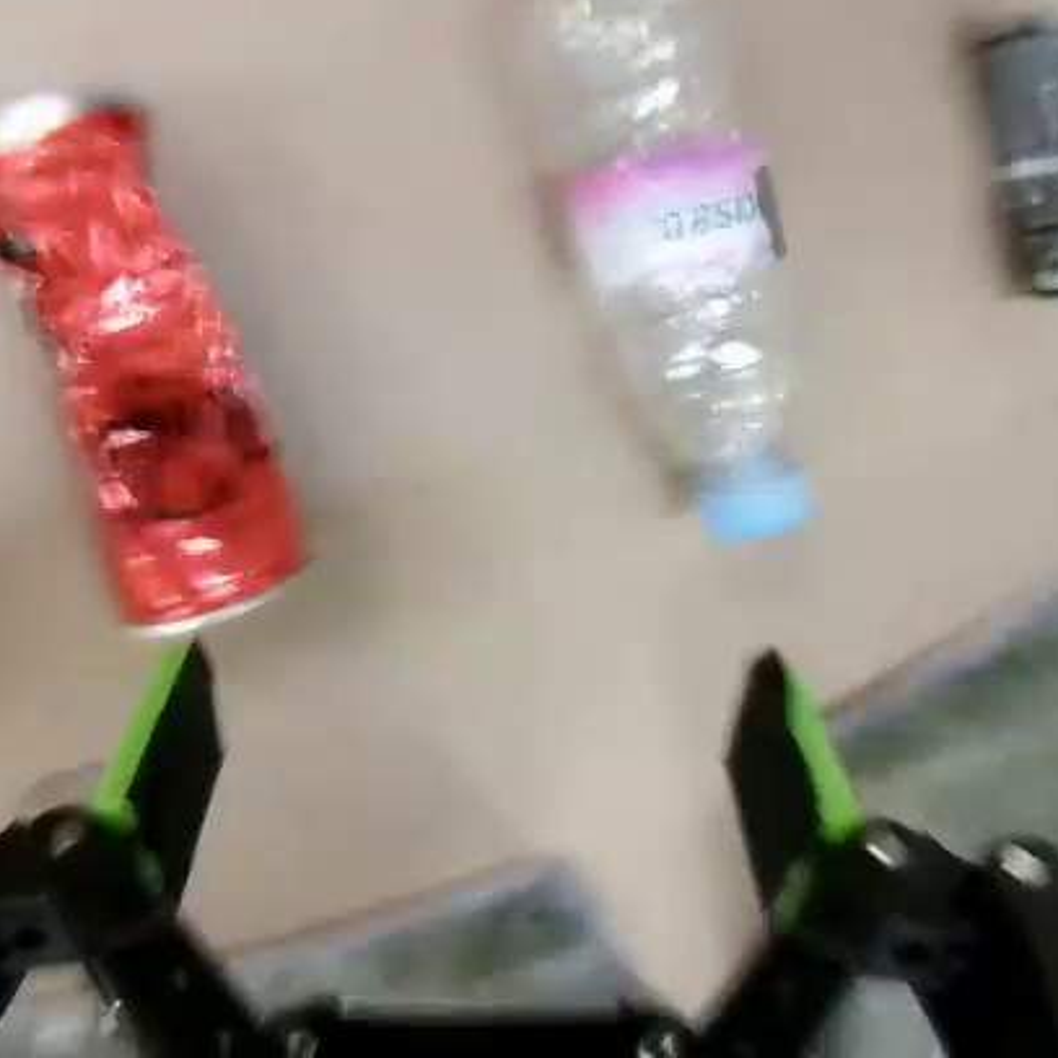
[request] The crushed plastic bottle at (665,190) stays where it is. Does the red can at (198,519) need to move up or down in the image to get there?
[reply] Up
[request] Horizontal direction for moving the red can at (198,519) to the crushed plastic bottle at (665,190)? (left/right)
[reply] Right
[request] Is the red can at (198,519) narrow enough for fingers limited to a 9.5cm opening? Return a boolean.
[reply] True
